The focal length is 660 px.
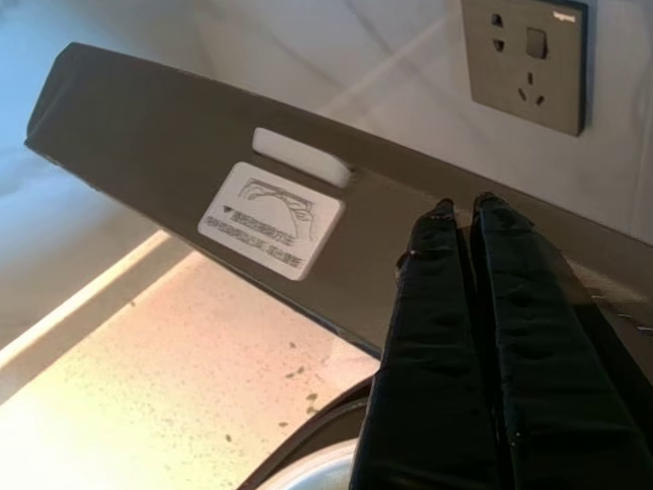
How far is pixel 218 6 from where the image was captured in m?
0.674

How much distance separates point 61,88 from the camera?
0.718ft

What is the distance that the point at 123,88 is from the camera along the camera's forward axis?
20.0cm

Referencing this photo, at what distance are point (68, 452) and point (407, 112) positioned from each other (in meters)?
0.476

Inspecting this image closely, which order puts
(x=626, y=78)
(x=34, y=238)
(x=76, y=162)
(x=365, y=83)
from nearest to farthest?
(x=76, y=162), (x=626, y=78), (x=365, y=83), (x=34, y=238)

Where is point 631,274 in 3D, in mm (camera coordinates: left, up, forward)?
(-54, -5, 109)

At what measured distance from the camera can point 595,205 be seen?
0.441 m

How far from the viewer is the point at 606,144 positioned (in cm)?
39.8

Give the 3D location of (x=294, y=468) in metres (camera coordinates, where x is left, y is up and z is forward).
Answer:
(0.018, -0.133, 0.394)

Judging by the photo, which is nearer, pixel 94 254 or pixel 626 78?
pixel 626 78

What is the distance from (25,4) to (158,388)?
1.260ft

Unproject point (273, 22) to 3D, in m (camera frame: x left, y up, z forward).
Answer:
(0.047, 0.204, 0.617)

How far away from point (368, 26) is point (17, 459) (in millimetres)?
549

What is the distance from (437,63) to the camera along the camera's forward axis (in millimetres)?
477

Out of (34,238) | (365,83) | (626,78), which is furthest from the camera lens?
(34,238)

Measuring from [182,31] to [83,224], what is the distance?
0.233 m

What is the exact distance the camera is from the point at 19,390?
2.507 feet

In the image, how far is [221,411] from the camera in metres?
0.663

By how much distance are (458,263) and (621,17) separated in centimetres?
29.3

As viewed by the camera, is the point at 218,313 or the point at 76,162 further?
the point at 218,313

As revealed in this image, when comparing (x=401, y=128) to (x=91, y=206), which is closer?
(x=401, y=128)

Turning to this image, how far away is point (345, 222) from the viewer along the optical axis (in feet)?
0.460

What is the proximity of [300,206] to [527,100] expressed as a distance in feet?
1.055
